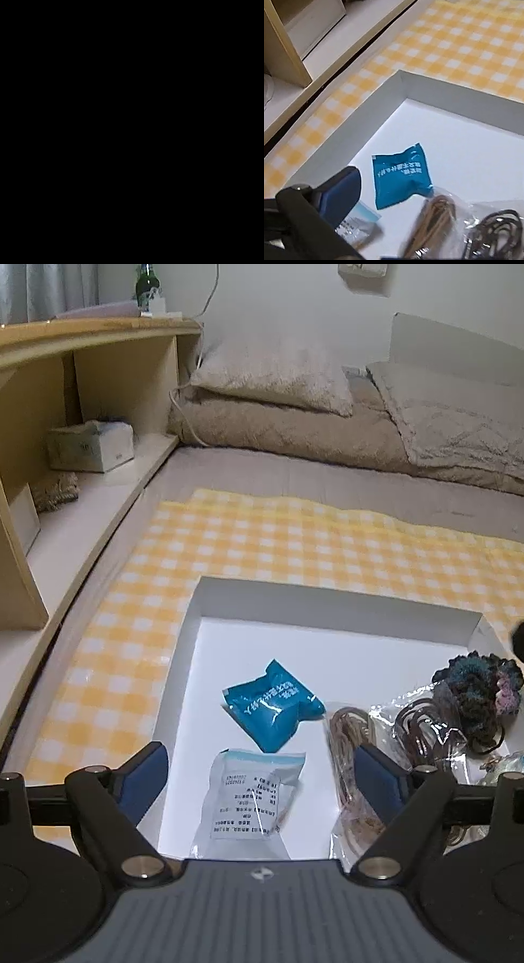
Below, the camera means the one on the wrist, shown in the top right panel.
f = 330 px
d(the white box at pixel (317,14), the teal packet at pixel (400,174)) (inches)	15.1
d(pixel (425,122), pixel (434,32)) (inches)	8.3
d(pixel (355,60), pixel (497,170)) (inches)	12.9
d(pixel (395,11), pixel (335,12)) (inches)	4.8
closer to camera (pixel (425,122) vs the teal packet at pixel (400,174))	teal packet at pixel (400,174)
